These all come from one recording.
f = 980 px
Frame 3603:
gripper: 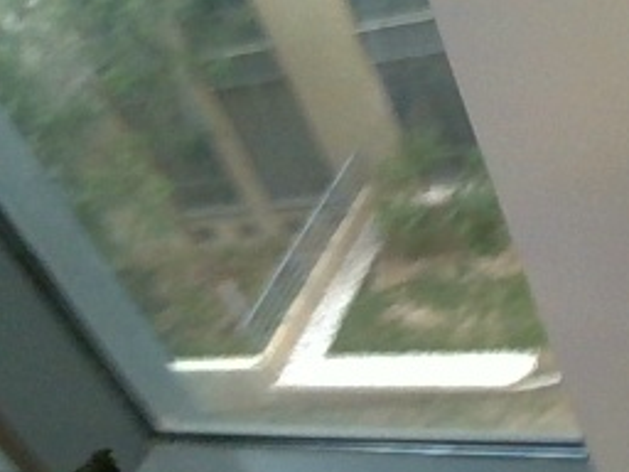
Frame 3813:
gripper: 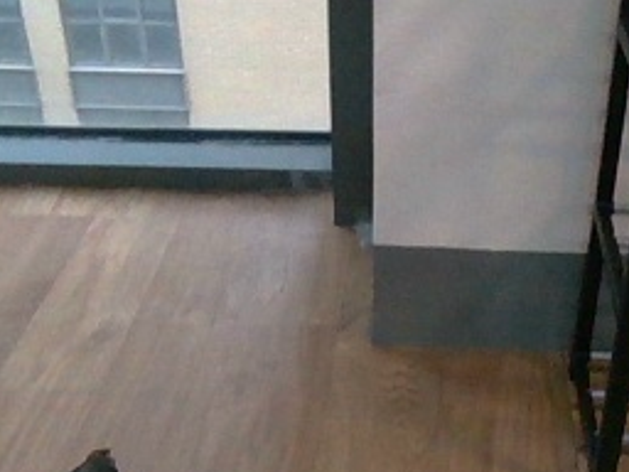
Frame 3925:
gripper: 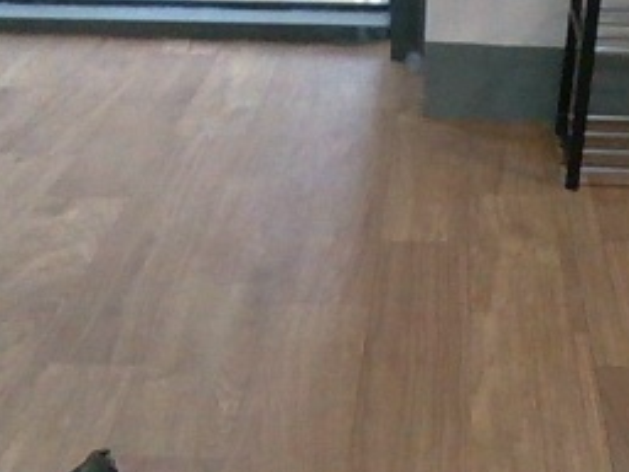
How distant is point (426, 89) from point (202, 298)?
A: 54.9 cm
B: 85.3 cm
A
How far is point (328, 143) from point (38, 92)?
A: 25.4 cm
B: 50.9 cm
B
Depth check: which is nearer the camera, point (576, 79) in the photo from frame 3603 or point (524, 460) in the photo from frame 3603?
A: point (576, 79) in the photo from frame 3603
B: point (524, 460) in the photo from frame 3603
A
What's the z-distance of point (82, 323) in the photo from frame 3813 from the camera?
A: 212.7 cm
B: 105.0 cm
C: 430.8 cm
B
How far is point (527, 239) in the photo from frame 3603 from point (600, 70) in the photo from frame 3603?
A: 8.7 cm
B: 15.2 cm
A
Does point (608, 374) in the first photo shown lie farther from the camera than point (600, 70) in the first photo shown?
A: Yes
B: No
A
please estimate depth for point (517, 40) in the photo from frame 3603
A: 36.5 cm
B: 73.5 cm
A
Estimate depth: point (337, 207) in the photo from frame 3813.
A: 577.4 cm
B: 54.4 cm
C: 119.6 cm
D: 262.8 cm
C
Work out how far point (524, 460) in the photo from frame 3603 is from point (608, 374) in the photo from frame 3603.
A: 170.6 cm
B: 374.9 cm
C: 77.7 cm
C
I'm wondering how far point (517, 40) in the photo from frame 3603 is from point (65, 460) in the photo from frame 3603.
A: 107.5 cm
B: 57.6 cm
A
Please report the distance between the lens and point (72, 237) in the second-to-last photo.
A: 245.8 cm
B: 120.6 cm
B
